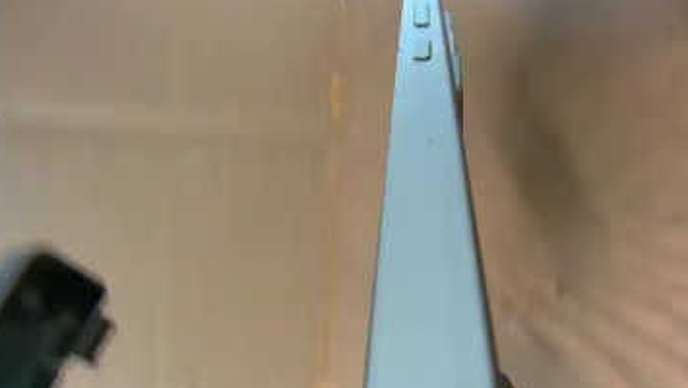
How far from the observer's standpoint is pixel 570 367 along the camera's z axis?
0.278 metres

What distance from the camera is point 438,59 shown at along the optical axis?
0.423 ft

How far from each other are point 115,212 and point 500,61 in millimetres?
606

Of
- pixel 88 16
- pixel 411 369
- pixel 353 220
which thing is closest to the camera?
pixel 411 369

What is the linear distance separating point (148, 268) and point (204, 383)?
0.171 meters

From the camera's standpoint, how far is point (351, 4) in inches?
32.11

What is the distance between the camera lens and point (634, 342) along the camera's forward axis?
9.12 inches

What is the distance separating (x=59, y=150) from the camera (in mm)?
813

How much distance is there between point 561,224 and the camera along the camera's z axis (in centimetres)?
28.9

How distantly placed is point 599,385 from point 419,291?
8.39 inches

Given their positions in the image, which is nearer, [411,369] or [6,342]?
[411,369]

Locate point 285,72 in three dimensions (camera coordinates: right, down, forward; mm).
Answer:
(-73, -159, 844)

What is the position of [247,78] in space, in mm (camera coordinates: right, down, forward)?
(-122, -149, 838)

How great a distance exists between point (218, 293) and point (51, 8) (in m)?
0.403

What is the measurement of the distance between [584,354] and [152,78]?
0.686 meters

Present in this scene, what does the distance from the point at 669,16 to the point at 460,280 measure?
19.0cm

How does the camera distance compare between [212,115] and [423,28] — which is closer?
[423,28]

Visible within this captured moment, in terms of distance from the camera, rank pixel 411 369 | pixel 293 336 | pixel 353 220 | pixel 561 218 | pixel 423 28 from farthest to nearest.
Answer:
pixel 293 336 > pixel 353 220 > pixel 561 218 > pixel 423 28 > pixel 411 369

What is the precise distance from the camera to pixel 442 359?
0.228 feet

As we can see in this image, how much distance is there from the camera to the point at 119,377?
84.6cm

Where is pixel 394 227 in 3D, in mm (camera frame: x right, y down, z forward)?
(7, 5, 90)

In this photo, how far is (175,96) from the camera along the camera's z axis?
2.712ft

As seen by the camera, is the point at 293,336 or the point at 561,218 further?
the point at 293,336
